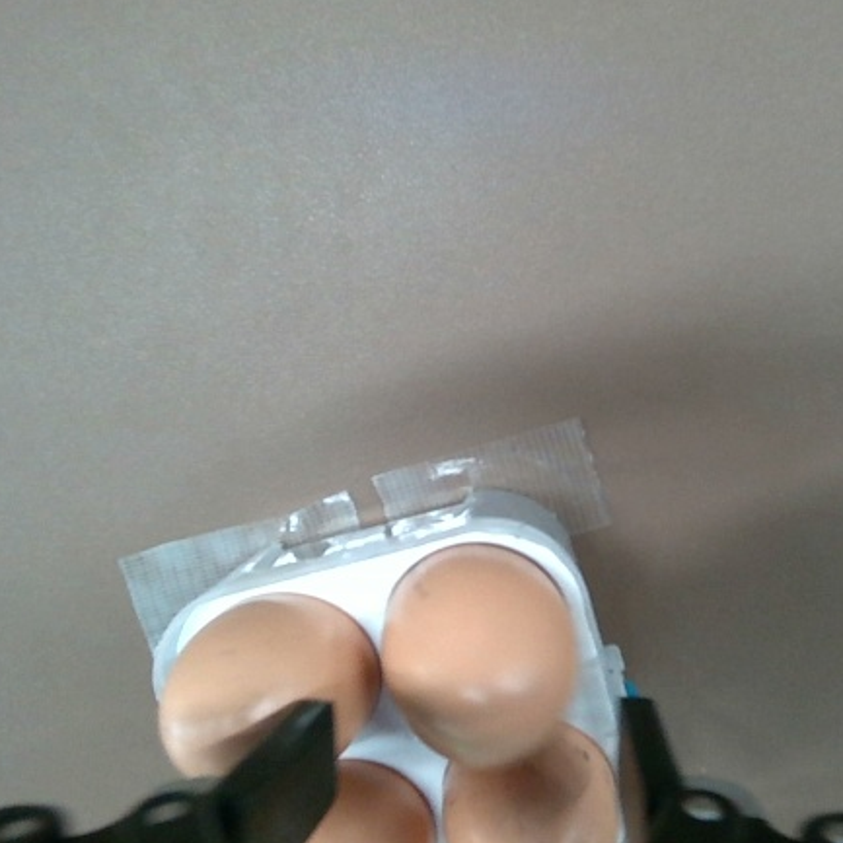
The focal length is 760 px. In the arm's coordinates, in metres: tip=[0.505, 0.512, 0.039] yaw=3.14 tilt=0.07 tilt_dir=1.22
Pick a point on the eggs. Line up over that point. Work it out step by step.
Eggs: at (481, 647)
Going straight down, the gripper lands at: (474, 732)
Error right in the image ≈ 0.003 m
Error up in the image ≈ 0.022 m
Image right, in the arm's axes = (cos(yaw), sin(yaw)) = (cos(3.14), sin(3.14)) = (-1.000, 0.002)
Image up, in the arm's axes = (-sin(yaw), cos(yaw)) = (-0.002, -1.000)
Move = error right × image right + error up × image up = 0.003 × (-1.000, 0.002) + 0.022 × (-0.002, -1.000) = (-0.003, -0.022) m
Goal = tip + move = (0.505, 0.512) + (-0.003, -0.022) = (0.502, 0.490) m
Distance to move = √((-0.003)² + (-0.022)²) = 0.022 m
Lined up already (within 0.02 m)? 0.022 ≥ 0.02, so no
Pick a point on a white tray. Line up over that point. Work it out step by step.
White tray: at (559, 542)
Going straight down, the gripper lands at: (474, 732)
Error right in the image ≈ 0.020 m
Error up in the image ≈ 0.034 m
Image right, in the arm's axes = (cos(yaw), sin(yaw)) = (cos(3.14), sin(3.14)) = (-1.000, 0.002)
Image up, in the arm's axes = (-sin(yaw), cos(yaw)) = (-0.002, -1.000)
Move = error right × image right + error up × image up = 0.020 × (-1.000, 0.002) + 0.034 × (-0.002, -1.000) = (-0.020, -0.034) m
Goal = tip + move = (0.505, 0.512) + (-0.020, -0.034) = (0.485, 0.478) m
Distance to move = √((-0.020)² + (-0.034)²) = 0.039 m
Lined up already (within 0.02 m)? 0.039 ≥ 0.02, so no
